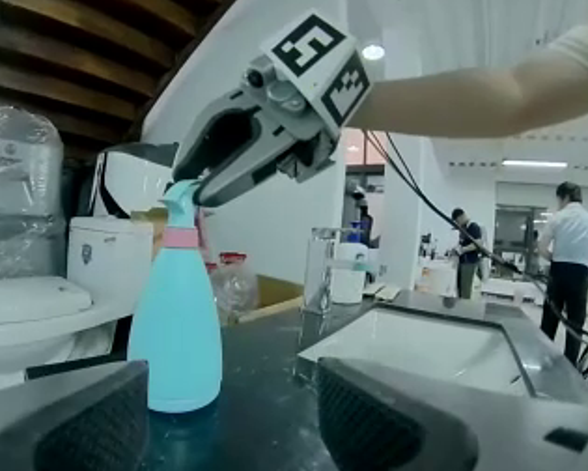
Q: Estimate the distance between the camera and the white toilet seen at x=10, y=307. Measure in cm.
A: 49 centimeters
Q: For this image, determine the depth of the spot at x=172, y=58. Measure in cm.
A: 164 centimeters
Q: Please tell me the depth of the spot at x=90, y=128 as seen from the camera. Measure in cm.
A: 174 centimeters
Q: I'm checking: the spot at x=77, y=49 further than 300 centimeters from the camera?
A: no
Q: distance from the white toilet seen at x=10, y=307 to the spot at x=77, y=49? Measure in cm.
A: 167 centimeters
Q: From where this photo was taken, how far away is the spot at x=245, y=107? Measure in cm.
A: 25 centimeters
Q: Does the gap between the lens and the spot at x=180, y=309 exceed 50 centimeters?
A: no
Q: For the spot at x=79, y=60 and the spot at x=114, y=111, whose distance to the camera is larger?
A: the spot at x=114, y=111
